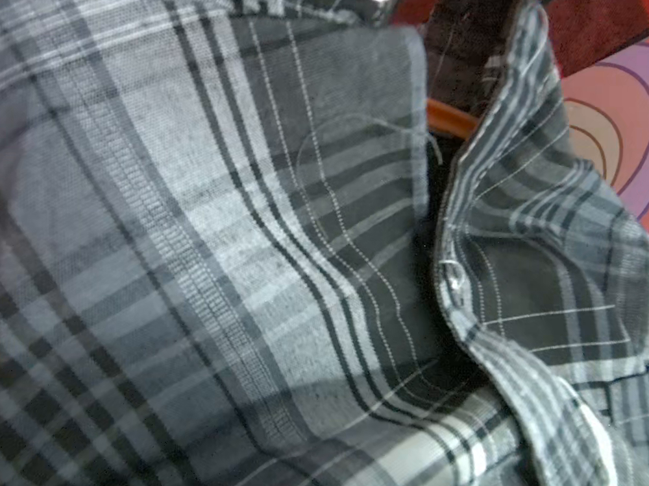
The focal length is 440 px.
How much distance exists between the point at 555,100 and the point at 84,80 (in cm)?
15.6

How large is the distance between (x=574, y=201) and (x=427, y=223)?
8.1 cm

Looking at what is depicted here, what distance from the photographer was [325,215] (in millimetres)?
108

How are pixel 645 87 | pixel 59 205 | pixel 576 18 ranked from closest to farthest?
pixel 59 205, pixel 576 18, pixel 645 87

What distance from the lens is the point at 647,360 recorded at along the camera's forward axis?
0.19m

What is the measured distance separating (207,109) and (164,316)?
1.62 inches

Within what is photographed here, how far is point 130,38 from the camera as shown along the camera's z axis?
8.0 centimetres

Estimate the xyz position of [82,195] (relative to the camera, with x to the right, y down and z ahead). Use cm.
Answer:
(-4.5, -0.9, 7.5)

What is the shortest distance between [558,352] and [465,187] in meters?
0.07

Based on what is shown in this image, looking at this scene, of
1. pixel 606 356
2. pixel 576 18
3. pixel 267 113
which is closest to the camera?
pixel 267 113

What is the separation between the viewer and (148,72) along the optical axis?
0.269 ft

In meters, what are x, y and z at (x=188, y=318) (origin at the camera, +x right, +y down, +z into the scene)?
(-0.029, 0.015, 0.087)

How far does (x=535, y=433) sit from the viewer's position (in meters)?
0.12

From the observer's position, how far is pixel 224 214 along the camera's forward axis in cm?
9.2

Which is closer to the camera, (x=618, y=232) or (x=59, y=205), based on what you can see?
(x=59, y=205)

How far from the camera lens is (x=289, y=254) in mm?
101

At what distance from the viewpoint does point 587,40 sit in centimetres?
27.6

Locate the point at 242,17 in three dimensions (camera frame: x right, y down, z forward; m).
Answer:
(-0.018, -0.044, 0.093)

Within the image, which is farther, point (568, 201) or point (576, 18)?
point (576, 18)

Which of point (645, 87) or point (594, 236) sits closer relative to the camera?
point (594, 236)

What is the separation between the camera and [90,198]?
0.250 ft

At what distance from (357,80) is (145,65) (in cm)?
5.0

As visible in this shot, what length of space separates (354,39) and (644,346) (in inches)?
6.22
